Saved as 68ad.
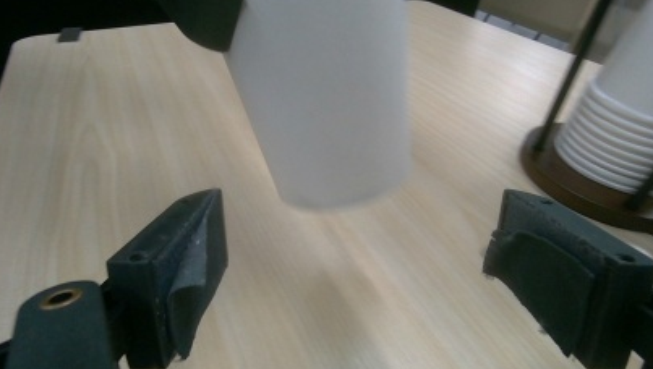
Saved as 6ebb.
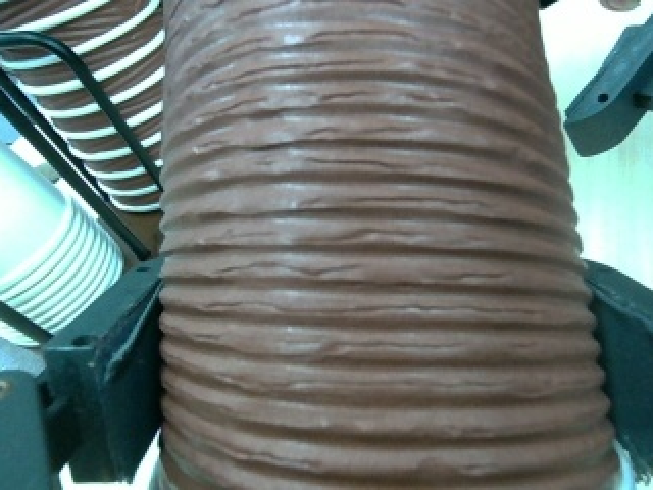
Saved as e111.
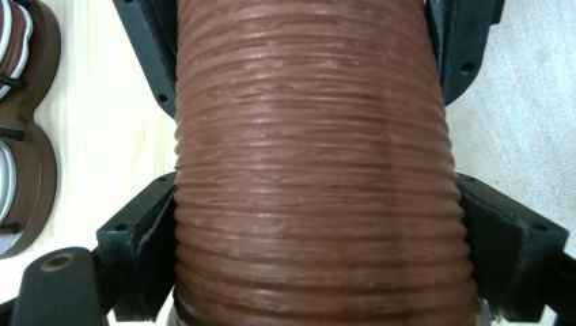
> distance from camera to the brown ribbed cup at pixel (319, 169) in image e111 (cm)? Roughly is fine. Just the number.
5
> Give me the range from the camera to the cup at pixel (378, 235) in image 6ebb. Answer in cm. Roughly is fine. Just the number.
5
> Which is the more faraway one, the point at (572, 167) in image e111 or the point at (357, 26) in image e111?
point at (572, 167) in image e111
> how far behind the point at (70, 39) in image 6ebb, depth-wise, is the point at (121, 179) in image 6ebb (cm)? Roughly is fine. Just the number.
6
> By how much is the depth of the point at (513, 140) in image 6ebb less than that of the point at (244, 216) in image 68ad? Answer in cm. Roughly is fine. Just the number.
14
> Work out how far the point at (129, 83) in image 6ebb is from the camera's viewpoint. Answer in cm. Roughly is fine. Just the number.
22
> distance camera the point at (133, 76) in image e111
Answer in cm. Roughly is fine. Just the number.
20
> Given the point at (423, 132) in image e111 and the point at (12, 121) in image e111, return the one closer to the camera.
point at (423, 132) in image e111
